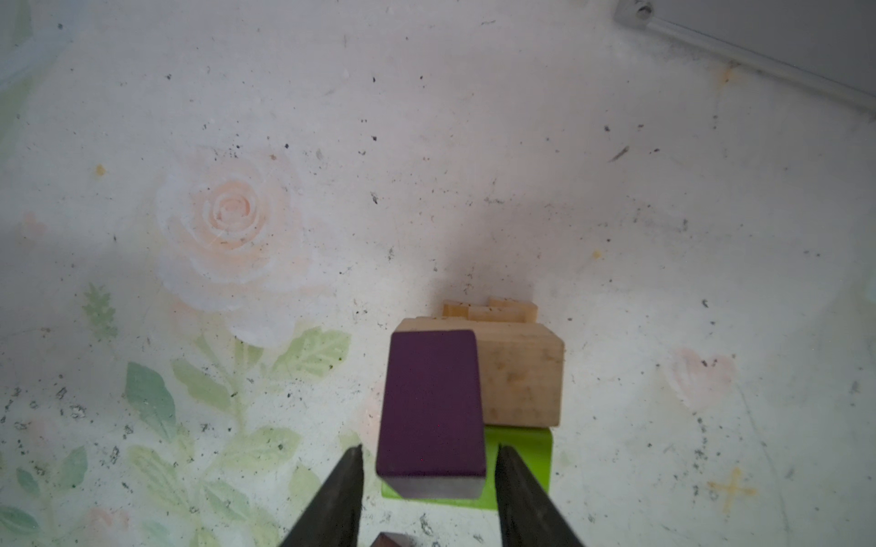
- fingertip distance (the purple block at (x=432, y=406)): 2 cm
